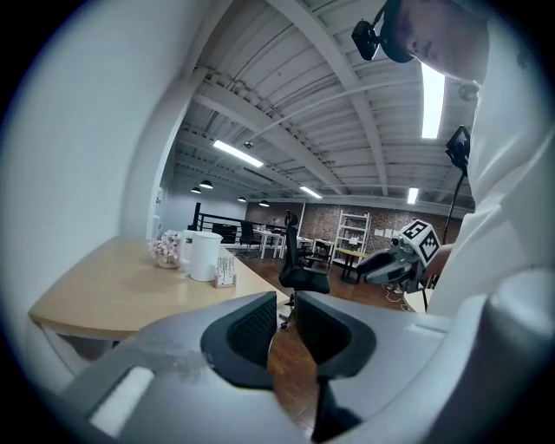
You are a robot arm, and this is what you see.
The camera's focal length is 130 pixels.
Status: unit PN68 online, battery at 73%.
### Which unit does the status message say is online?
The status message says unit PN68 is online.

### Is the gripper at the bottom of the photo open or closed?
Partly open

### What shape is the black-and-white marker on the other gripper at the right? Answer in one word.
Square

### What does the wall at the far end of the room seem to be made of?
The far wall seems to be made of brick.

### How much more distant than the spot at (x=226, y=273) is pixel (x=223, y=179)?
Close to 378 centimeters.

